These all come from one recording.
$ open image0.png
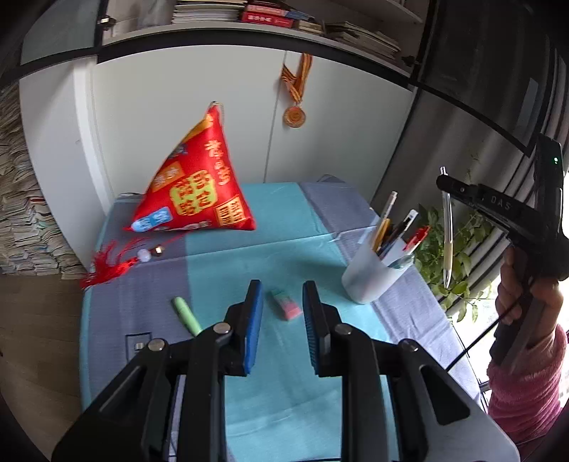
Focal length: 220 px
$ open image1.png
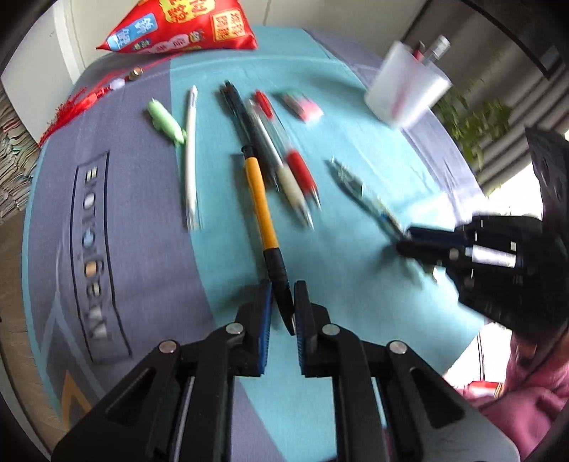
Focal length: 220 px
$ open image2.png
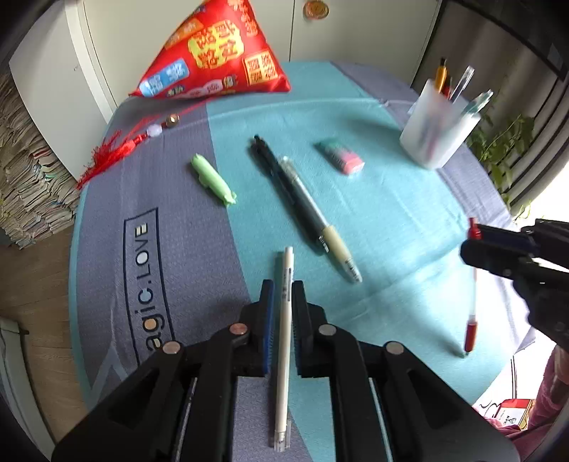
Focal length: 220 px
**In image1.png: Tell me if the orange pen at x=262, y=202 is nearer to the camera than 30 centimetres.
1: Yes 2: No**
1: Yes

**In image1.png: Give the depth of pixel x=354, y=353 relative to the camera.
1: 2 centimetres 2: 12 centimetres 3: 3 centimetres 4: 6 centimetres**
4: 6 centimetres

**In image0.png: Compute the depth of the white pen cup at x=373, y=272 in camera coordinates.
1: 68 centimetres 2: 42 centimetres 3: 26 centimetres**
3: 26 centimetres

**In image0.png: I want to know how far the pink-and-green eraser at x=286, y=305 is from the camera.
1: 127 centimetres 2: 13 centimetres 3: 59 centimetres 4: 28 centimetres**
4: 28 centimetres

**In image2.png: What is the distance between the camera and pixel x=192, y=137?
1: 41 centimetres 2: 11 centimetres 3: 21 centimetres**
3: 21 centimetres

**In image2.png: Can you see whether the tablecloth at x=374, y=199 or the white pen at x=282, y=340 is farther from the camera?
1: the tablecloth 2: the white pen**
1: the tablecloth

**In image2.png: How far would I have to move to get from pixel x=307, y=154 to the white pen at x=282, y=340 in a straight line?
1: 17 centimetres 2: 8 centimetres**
1: 17 centimetres

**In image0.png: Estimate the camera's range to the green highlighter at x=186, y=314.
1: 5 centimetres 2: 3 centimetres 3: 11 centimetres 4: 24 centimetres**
4: 24 centimetres

